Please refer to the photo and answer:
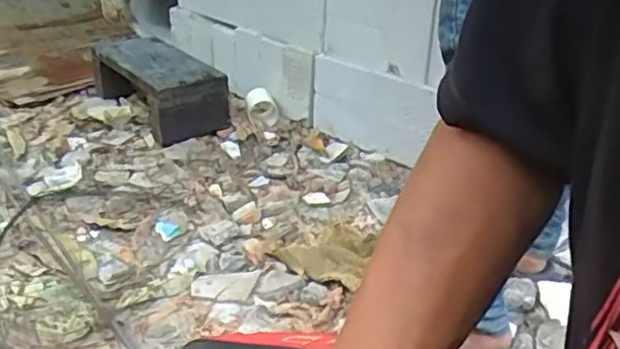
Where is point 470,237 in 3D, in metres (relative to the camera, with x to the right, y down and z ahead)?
(0.088, 0.035, 0.351)

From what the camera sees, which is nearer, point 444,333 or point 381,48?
point 444,333

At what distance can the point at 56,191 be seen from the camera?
141.8 centimetres

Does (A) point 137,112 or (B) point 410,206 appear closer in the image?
(B) point 410,206

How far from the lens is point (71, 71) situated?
6.959 feet

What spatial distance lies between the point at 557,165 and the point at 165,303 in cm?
86.7

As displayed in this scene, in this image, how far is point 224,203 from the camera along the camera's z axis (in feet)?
4.598

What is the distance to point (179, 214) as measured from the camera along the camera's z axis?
1375 mm

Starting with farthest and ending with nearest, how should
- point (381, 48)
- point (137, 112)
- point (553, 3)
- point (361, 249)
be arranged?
point (137, 112) > point (381, 48) > point (361, 249) > point (553, 3)

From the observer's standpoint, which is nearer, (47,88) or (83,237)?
(83,237)

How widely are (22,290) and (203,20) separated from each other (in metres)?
1.069

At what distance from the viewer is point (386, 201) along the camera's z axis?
1.393 metres

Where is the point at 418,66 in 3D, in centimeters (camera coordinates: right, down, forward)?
(24.4, -24.4, 144.3)

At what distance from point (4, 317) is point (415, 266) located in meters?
0.933

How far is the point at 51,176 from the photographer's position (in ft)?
4.932

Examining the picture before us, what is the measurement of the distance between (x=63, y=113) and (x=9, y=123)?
0.490 ft

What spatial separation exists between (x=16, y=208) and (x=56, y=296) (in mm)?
374

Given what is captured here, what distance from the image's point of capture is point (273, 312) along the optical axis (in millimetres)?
1081

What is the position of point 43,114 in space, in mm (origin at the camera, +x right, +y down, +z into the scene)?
(-768, -174, 1840)

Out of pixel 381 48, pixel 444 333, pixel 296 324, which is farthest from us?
pixel 381 48

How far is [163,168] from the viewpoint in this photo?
155.2 cm

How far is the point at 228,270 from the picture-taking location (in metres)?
1.181

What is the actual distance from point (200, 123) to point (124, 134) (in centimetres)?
22.9
